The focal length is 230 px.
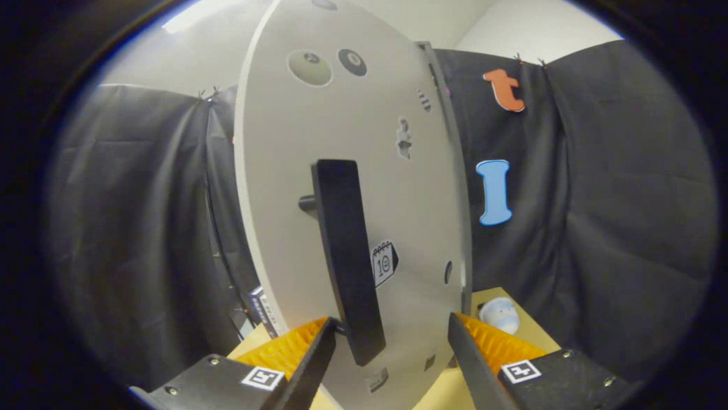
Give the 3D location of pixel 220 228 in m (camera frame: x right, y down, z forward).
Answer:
(-0.662, 0.096, 0.896)

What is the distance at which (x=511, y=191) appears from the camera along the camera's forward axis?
0.835m

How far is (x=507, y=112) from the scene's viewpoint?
0.778m

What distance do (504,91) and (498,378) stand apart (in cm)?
110.9

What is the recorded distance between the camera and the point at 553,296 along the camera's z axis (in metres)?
0.780

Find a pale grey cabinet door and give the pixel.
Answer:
(370, 131)

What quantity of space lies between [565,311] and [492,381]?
127.5 cm

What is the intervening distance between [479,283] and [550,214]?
0.510 metres

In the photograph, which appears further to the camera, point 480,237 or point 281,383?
point 480,237

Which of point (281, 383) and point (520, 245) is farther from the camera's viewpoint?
point (520, 245)

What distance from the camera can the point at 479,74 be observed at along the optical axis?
77.6cm

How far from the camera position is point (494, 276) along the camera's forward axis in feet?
2.943

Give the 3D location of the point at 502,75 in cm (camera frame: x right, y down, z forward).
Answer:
(58.0, -70.6, 72.8)

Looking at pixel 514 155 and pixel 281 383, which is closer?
pixel 281 383

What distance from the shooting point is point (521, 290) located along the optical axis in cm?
83.9

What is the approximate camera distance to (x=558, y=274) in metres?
0.763

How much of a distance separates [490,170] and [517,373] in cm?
96.0

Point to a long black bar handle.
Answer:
(347, 250)

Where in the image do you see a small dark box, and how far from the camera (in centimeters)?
(262, 311), 65.1 centimeters

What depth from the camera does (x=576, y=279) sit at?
0.681 meters
